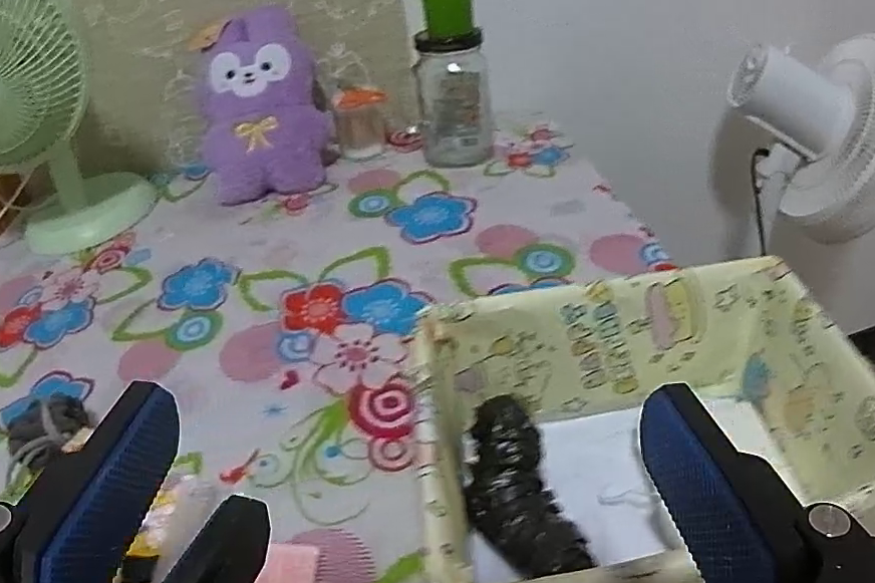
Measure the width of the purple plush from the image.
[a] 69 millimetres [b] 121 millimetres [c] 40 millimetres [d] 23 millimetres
b
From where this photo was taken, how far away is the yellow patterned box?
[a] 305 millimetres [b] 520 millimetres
a
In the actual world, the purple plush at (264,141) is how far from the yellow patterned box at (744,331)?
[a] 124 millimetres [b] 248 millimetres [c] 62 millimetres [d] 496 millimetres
d
